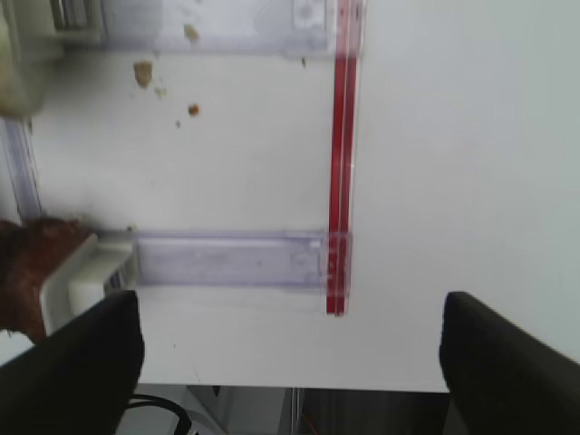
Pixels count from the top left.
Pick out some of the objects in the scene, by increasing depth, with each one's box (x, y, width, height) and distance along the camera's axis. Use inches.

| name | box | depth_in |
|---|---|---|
| reddish brown object | [0, 218, 90, 125] | 7.4 |
| clear plastic strip | [101, 0, 264, 56] | 7.9 |
| brown crumb | [184, 24, 16, 20] | 8.0 |
| red strip | [327, 0, 31, 315] | 8.1 |
| brown crumb | [133, 61, 20, 28] | 8.3 |
| clear plastic strip | [0, 119, 42, 102] | 8.8 |
| clear plastic strip | [102, 232, 234, 60] | 9.6 |

